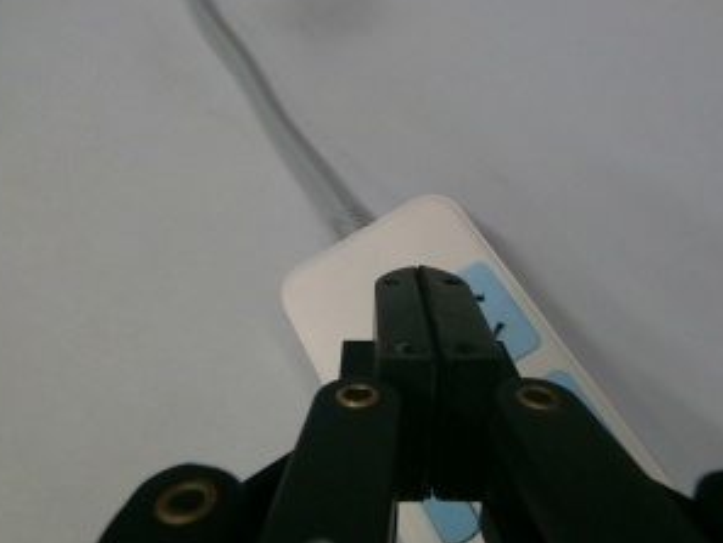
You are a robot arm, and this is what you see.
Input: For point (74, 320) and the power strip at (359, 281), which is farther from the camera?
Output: Point (74, 320) is further away.
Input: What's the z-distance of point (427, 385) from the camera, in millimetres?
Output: 74mm.
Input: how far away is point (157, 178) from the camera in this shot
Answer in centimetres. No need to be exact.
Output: Depth: 25cm.
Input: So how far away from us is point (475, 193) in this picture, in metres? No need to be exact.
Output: That's 0.21m.
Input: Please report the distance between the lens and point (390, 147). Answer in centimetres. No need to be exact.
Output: Close to 23cm.
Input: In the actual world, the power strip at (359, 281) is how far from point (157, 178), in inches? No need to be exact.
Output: About 5in, straight-line.
